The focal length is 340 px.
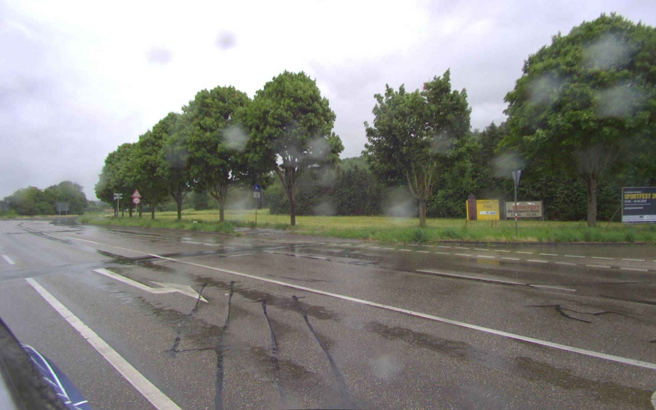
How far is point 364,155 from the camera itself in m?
21.7

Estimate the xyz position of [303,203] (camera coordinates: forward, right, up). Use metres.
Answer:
(68.54, -3.86, 0.10)

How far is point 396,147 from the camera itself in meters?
20.0

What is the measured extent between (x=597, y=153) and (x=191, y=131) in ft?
90.9

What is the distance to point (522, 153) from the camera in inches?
819

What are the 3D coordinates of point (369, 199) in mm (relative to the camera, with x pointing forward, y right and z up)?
(56054, 7648, 681)

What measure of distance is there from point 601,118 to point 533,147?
13.9 feet

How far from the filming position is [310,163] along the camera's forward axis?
2584 cm

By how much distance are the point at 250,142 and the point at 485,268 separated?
1737 centimetres

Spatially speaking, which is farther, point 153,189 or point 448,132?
point 153,189

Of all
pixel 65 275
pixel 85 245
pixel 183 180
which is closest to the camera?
pixel 65 275

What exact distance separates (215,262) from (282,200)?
65.4 meters

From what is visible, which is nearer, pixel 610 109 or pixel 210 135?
pixel 610 109

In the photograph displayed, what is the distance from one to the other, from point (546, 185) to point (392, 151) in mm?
26803

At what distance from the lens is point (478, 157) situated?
48.1 meters

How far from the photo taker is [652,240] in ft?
44.8

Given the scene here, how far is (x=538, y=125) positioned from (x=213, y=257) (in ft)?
61.5

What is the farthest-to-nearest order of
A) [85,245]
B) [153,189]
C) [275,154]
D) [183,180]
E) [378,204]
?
[378,204] → [153,189] → [183,180] → [275,154] → [85,245]

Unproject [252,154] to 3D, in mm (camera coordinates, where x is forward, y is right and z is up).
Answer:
(22595, -4668, 3170)

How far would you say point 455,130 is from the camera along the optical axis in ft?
67.6

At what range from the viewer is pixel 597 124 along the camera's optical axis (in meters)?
16.1

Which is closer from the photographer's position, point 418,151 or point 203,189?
point 418,151

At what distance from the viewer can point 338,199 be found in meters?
60.9
